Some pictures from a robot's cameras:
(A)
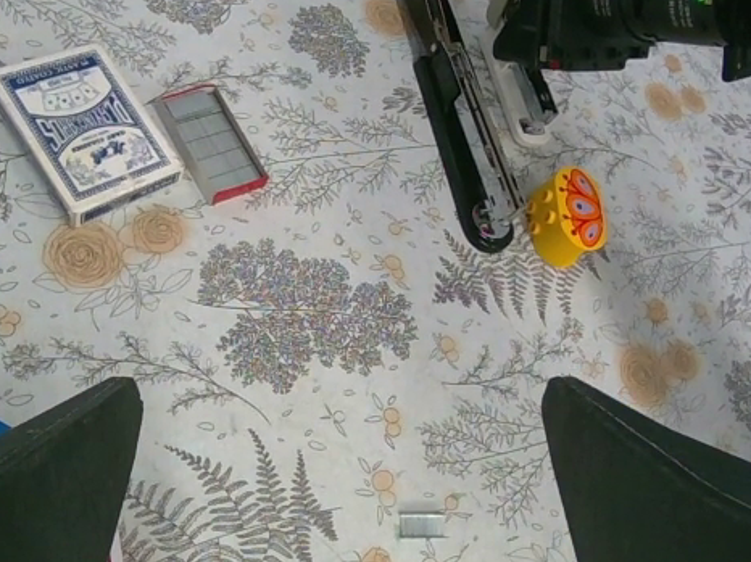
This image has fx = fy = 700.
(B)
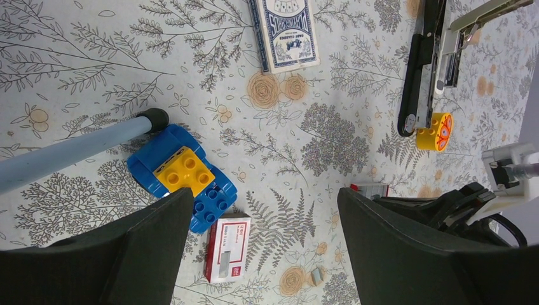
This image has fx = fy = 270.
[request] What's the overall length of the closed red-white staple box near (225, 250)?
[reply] 7.0cm.
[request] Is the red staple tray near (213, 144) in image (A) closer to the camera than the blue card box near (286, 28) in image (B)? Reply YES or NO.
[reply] NO.
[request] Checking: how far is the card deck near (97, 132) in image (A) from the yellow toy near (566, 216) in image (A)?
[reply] 29.3cm.
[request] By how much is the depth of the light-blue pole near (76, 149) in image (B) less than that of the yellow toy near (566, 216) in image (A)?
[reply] 31.3cm.
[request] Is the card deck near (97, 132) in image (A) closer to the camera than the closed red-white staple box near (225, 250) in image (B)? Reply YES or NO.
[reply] NO.
